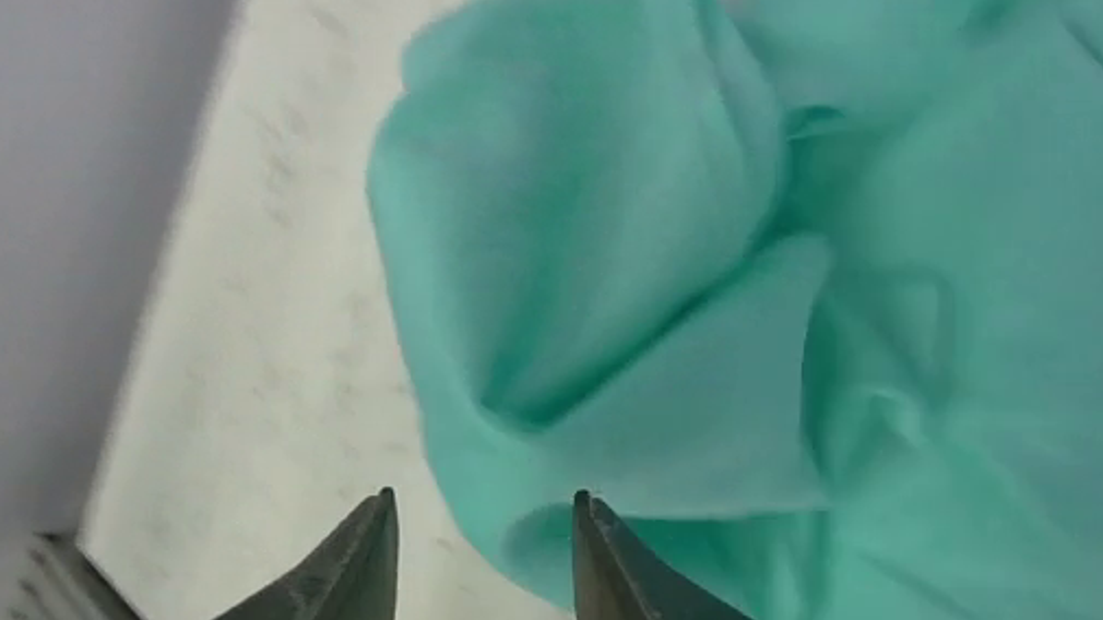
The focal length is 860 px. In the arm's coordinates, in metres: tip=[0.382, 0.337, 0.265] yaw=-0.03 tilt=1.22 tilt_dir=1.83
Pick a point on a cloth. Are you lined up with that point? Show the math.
Cloth: pixel (807, 271)
Spot straight below the gripper: (863, 568)
Gap right in the picture ≈ 0.004 m
Gap up in the picture ≈ 0.107 m
Picture right, in the arm's axes = (cos(yaw), sin(yaw)) = (cos(-0.03), sin(-0.03)) = (1.000, -0.030)
Picture up, in the arm's axes = (-sin(yaw), cos(yaw)) = (0.030, 1.000)
Move = gap right · picture right + gap up · picture up = 0.004 · (1.000, -0.030) + 0.107 · (0.030, 1.000) = (0.007, 0.107) m
Target = tip + move = (0.382, 0.337) + (0.007, 0.107) = (0.389, 0.444) m
Length of the move = √(0.007² + 0.107²) = 0.107 m
Lined up (within 0.02 m)? 0.107 ≥ 0.02, so no
